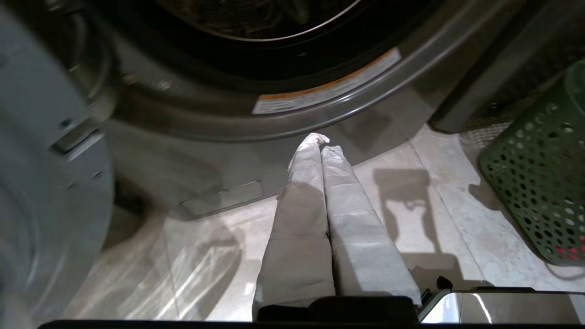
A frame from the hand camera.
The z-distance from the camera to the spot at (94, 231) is 301 millimeters.
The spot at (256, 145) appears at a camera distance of 472 millimeters.
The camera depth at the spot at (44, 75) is 191 millimeters.
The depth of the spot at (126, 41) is 280 millimeters.
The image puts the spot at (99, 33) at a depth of 261 millimeters.
